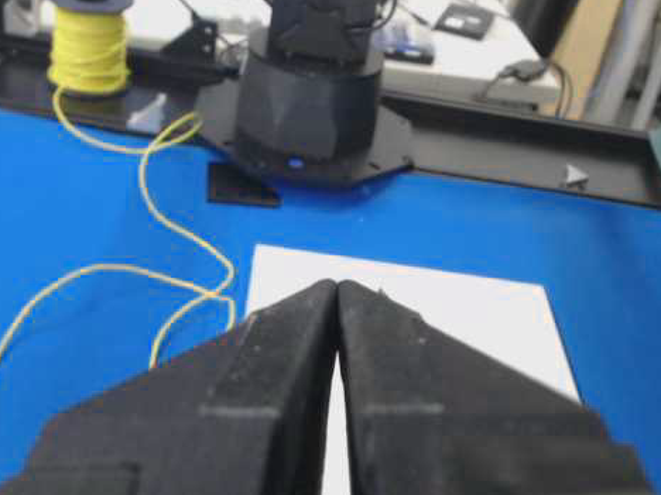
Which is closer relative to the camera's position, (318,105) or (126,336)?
(126,336)

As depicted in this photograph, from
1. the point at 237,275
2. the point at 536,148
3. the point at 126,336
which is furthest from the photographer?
the point at 536,148

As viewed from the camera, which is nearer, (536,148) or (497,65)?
(536,148)

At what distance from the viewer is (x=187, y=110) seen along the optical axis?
816mm

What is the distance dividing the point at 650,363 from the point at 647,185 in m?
0.287

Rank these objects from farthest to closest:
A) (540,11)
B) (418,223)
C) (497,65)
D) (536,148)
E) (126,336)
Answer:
(540,11), (497,65), (536,148), (418,223), (126,336)

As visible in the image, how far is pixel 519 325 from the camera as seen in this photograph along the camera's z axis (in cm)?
63.1

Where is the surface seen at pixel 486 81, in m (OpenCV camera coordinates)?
(0.183, -0.196, 1.079)

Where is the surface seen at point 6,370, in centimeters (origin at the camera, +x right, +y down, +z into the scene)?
(-18.2, 6.9, 51.7)

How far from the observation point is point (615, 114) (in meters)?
2.392

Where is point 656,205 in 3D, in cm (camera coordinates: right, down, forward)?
(29.4, -3.8, 82.6)

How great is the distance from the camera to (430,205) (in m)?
0.766

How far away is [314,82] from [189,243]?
0.150 m

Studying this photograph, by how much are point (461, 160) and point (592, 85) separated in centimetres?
162.9

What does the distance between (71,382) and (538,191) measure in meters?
0.466

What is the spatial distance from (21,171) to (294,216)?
0.210m

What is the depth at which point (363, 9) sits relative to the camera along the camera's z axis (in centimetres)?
64.3

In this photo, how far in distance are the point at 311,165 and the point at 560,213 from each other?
0.226 meters

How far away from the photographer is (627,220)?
2.613ft

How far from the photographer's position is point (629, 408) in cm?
57.6

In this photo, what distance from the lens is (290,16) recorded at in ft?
2.125

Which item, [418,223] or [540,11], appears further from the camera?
[540,11]

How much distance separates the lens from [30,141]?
0.747 m
